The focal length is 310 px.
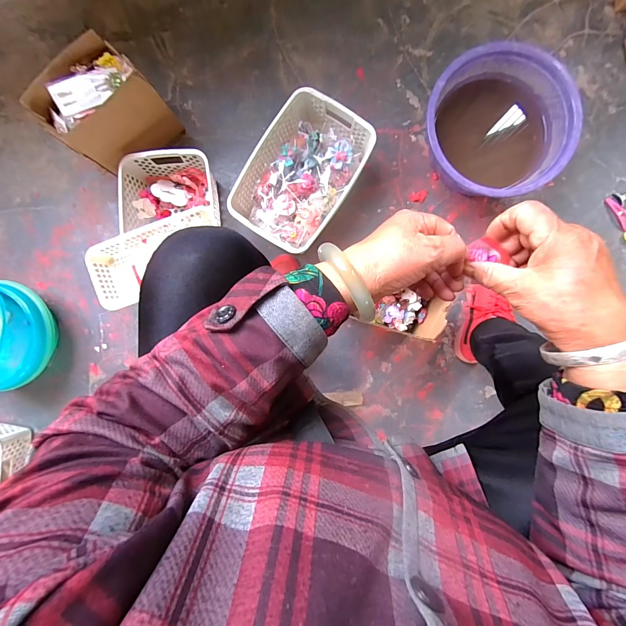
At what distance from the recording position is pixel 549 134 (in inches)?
26.57

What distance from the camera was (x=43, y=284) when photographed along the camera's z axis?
73.8cm

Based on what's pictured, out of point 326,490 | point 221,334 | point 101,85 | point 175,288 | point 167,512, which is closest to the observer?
point 167,512

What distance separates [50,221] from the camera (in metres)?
0.748

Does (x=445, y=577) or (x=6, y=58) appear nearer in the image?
(x=445, y=577)

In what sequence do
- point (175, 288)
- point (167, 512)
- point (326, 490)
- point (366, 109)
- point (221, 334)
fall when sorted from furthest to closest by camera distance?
1. point (366, 109)
2. point (175, 288)
3. point (221, 334)
4. point (326, 490)
5. point (167, 512)

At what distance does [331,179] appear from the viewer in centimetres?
67.6

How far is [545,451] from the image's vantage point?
0.880 ft

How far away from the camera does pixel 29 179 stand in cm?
73.7

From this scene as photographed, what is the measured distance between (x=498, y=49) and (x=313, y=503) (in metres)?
0.841

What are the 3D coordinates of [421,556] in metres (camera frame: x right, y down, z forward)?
(0.064, 0.142, 0.183)

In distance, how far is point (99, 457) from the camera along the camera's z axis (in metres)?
0.194

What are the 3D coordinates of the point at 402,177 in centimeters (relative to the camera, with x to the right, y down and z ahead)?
(20.7, -31.3, 73.5)

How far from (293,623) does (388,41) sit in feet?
3.250

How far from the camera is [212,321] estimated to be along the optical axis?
239 millimetres

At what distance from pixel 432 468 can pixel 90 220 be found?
877 mm

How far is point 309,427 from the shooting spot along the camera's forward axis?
0.993 ft

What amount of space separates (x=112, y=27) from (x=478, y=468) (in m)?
1.150

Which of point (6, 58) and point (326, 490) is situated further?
point (6, 58)

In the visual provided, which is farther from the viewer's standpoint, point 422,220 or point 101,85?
point 101,85

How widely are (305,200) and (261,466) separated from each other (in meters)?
0.583

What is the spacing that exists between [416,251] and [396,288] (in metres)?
0.032

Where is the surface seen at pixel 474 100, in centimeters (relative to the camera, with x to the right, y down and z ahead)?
(37.8, -49.7, 74.4)
